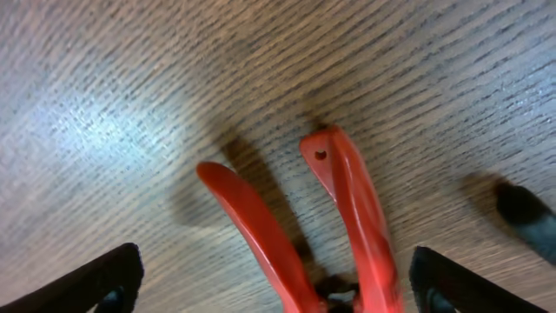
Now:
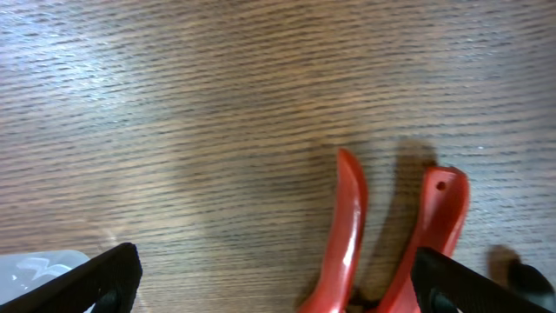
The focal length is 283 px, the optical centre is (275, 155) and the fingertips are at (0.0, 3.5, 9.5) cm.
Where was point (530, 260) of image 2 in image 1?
[519, 178]
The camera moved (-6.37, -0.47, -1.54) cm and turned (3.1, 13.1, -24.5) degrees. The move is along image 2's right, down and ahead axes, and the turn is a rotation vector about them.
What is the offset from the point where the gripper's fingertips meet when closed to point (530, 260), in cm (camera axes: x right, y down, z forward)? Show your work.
In image 1: (519, 178)
Lens distortion: small
With the camera's turn undone = (519, 178) rotated by (-3.1, -13.1, 24.5) degrees = (398, 263)
Disparity in x = 398 - 530 = -132 px
Pixels from centre = 398 - 275 = 123 px
Depth = (focal length * move right - pixels from centre * move ahead) / disparity = (283 * (-6.37) - 123 * (-1.54)) / (-132) = (-1802.71 - (-189.42)) / (-132) = -1613.29 / (-132) = 12.2 cm
Right of the camera = (x - centre x) * depth / focal length = (530 - 275) * 12.2 / 283 = 11.0 cm
Down from the camera = (y - centre y) * depth / focal length = (260 - 155) * 12.2 / 283 = 4.5 cm
Offset = (right, down, depth) - fingertips = (11.0, 4.5, 12.2) - (0.0, 3.5, 9.5) = (11.0, 1.0, 2.7) cm
Between the fingers? no
